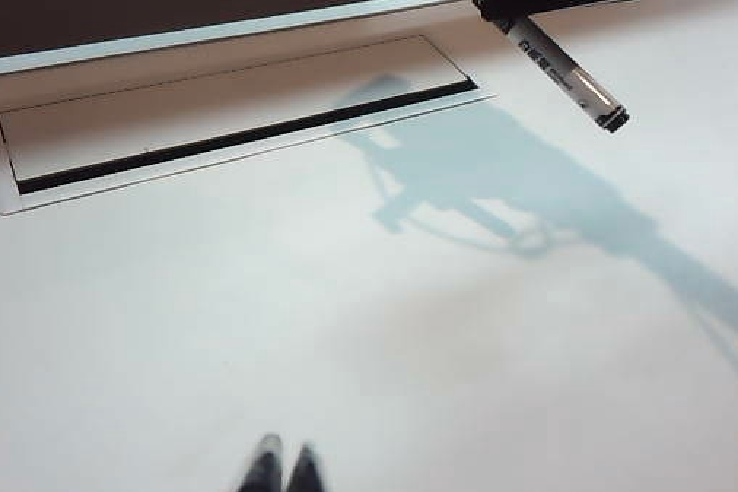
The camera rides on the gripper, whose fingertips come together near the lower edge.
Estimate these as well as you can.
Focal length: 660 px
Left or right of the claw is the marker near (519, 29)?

Going by the photo, right.

